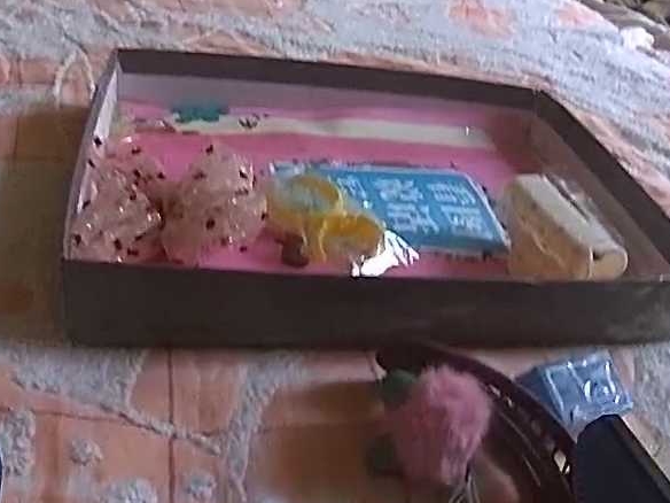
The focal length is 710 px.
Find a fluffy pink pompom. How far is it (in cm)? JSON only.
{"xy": [439, 426], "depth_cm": 21.5}
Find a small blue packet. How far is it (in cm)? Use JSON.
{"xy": [579, 391], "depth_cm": 25.1}
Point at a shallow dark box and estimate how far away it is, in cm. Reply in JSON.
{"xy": [108, 302], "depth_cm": 25.5}
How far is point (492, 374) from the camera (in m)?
0.24
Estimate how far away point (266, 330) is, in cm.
27.1
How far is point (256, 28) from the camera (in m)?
0.61
